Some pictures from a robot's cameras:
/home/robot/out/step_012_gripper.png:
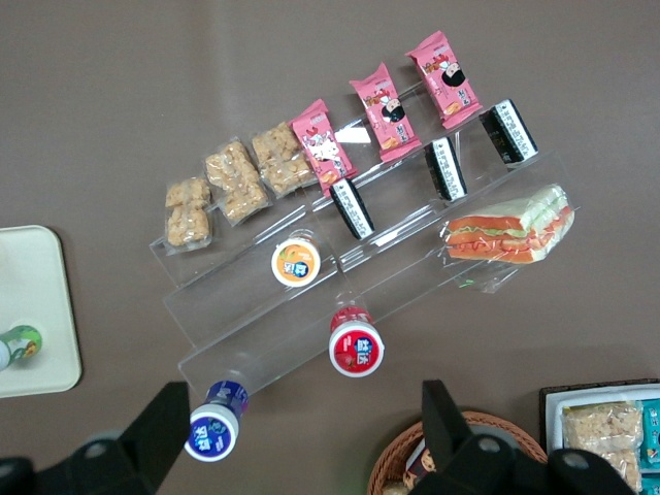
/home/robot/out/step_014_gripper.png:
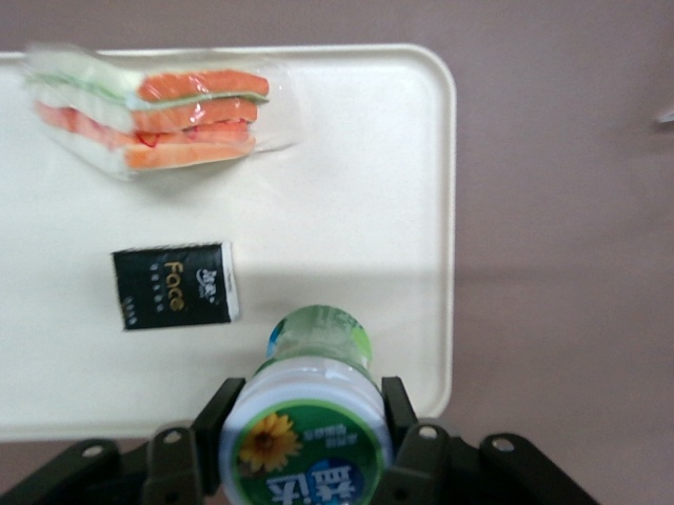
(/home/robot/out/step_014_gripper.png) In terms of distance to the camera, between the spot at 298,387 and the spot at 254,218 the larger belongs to the spot at 254,218.
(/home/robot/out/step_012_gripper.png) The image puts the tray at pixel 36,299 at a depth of 62 cm.
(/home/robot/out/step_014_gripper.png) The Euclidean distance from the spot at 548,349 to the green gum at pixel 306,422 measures 25 cm.
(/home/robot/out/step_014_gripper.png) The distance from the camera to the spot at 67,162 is 28 cm.
